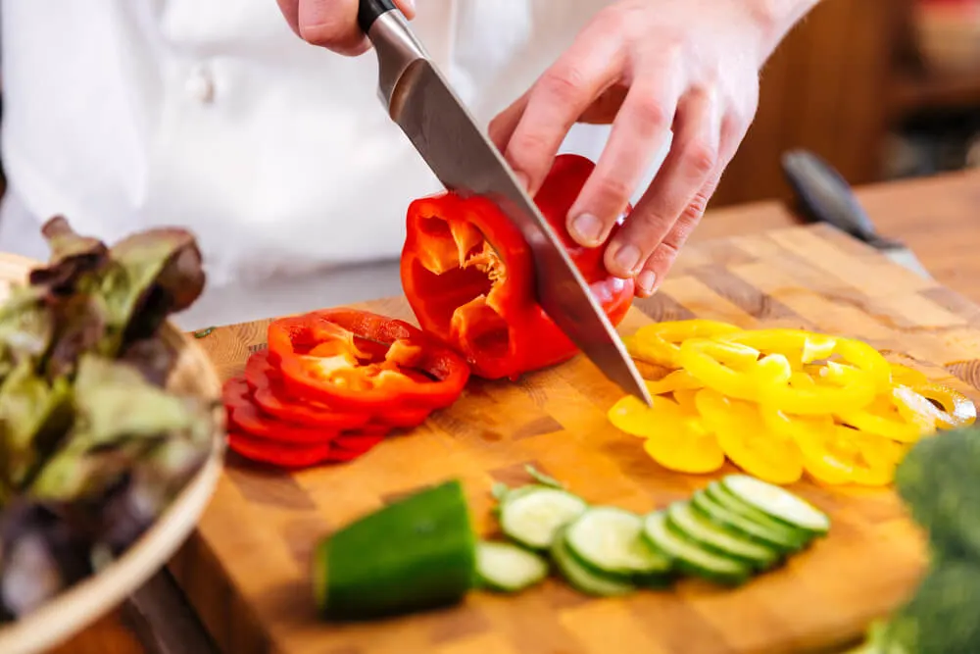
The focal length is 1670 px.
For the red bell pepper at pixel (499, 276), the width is 0.089 m.
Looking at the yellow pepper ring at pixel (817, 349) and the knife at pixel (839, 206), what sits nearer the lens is the yellow pepper ring.
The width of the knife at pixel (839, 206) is 0.021 m.
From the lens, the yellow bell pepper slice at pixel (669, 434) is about 0.606 m away.
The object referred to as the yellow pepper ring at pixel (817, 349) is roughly 0.068 m long.
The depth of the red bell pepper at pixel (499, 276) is 0.629 m.
